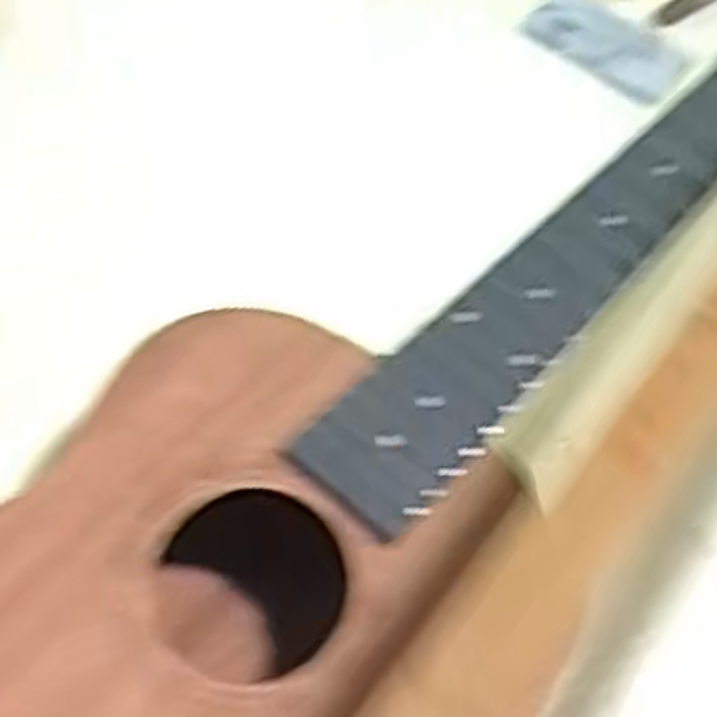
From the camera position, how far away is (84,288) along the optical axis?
65.3cm

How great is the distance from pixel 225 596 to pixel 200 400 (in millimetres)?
92

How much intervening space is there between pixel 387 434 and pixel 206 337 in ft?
0.238

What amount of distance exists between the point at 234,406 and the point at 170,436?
24 millimetres

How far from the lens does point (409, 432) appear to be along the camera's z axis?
1.407 feet

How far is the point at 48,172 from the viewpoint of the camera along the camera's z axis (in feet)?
2.033

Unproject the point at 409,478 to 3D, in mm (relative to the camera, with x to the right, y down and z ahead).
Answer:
(17, 38, 420)

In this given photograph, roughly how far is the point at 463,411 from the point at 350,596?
2.85 inches

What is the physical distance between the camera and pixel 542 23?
0.602 meters

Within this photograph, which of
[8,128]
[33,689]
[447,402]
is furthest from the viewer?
[8,128]

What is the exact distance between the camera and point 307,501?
0.421 meters

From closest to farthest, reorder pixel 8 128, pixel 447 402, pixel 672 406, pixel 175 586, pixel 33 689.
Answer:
pixel 672 406, pixel 33 689, pixel 447 402, pixel 175 586, pixel 8 128

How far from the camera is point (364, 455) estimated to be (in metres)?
0.423

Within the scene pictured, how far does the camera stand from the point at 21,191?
0.627m

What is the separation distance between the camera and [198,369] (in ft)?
1.427

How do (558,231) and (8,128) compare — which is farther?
(8,128)

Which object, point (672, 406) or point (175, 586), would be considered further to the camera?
point (175, 586)

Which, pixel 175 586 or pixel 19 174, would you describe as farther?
pixel 19 174

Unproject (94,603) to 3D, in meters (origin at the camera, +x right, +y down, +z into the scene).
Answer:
(-0.080, 0.074, 0.400)

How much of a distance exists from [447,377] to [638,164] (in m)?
0.129

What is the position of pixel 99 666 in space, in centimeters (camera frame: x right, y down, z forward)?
(-7.6, 9.0, 38.9)

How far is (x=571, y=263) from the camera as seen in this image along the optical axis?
472 mm

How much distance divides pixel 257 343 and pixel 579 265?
122 mm
